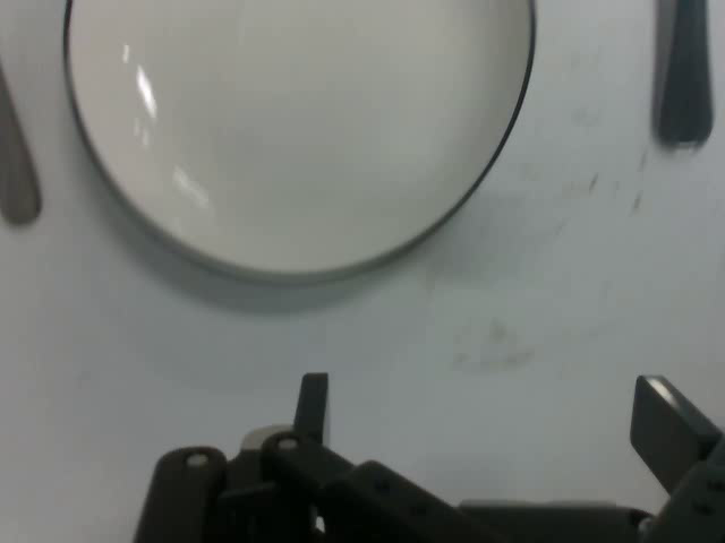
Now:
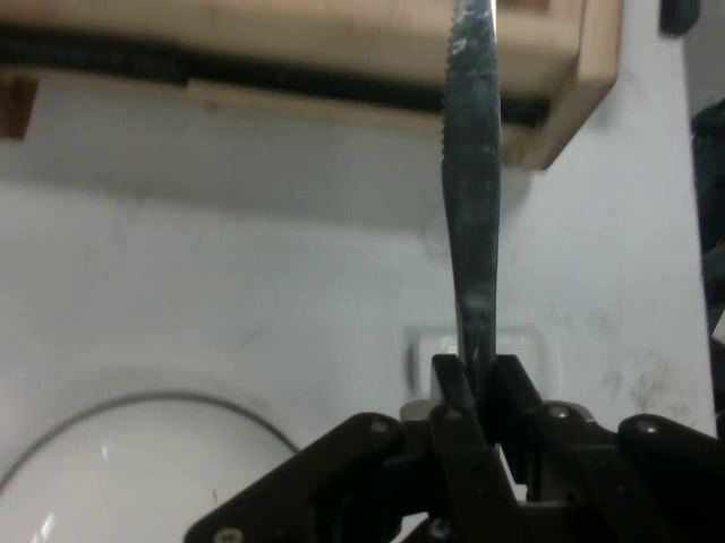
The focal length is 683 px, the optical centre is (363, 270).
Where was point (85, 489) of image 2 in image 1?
out of view
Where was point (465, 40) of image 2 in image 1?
out of view
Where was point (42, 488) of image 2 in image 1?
out of view
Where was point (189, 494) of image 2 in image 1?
out of view
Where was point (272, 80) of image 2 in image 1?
out of view
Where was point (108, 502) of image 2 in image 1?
out of view
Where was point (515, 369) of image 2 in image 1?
on the gripper
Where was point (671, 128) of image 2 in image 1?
out of view
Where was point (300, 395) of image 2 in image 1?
out of view
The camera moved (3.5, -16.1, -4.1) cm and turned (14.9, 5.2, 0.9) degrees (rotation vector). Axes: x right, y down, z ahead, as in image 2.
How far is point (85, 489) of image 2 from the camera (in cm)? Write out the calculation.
Match in image 1: out of view, so can't triangulate
Depth ≈ 35.3 cm
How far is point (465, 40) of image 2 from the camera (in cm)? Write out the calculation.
Match in image 1: out of view, so can't triangulate
Depth ≈ 17.4 cm
